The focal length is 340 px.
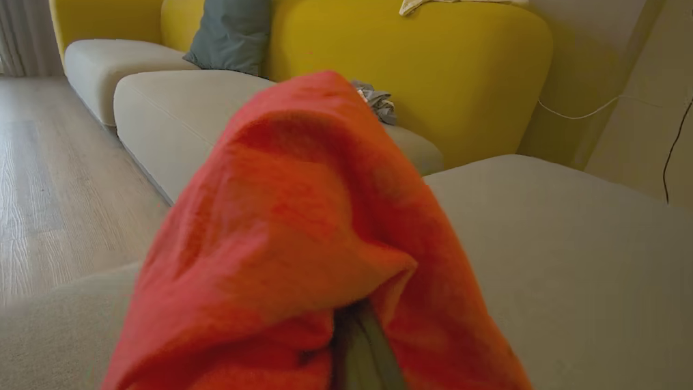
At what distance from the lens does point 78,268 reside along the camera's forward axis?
2.458ft

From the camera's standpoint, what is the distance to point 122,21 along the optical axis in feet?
6.33

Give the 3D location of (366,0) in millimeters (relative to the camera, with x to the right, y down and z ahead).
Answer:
(61, -607, 1057)

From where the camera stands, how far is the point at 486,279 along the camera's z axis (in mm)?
364

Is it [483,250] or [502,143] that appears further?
[502,143]

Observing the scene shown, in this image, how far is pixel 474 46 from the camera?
82.9 cm

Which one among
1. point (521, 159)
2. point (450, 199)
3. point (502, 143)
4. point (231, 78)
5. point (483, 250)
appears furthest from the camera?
point (231, 78)

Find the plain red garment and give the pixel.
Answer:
(313, 232)

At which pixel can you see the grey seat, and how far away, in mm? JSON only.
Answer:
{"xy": [593, 286], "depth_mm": 380}

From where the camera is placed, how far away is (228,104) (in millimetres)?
878

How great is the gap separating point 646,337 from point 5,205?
141.7 cm

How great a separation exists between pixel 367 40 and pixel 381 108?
29.9cm

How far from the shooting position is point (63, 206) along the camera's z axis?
3.096 feet

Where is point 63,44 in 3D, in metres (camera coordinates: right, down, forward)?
(-1.678, -0.895, 1.808)

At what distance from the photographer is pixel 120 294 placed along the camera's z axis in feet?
0.92

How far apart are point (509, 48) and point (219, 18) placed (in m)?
1.07

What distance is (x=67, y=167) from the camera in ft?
3.75

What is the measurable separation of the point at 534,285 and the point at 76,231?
3.471 ft

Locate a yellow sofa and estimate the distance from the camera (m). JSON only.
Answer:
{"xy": [407, 61], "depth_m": 0.945}

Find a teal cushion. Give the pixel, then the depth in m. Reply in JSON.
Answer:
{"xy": [234, 20], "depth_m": 1.272}

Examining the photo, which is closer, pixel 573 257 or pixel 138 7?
pixel 573 257
